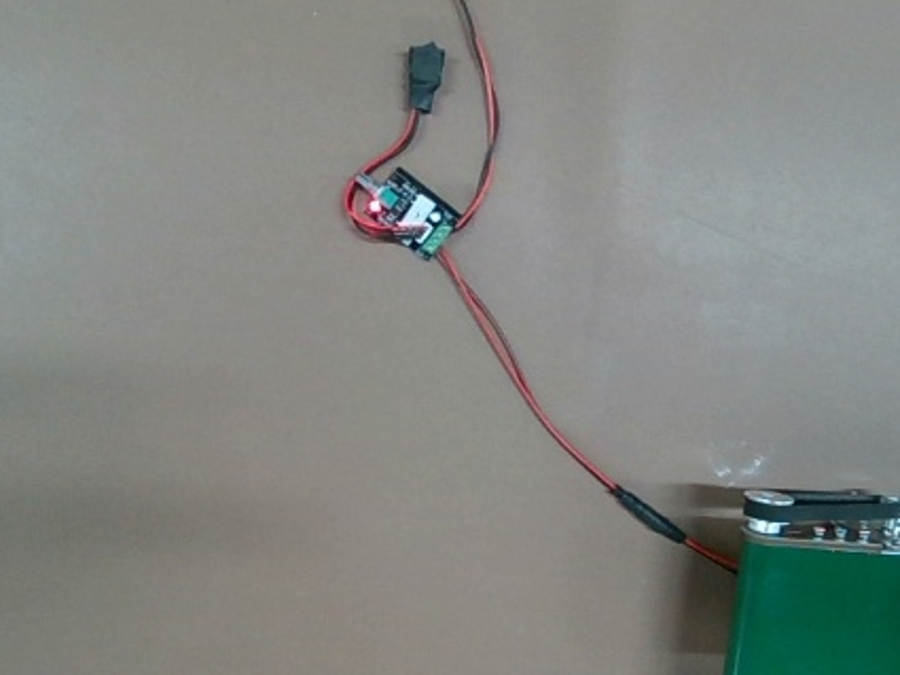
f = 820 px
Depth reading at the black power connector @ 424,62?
48.1 cm
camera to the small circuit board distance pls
49.3 cm
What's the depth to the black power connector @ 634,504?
53.7 cm
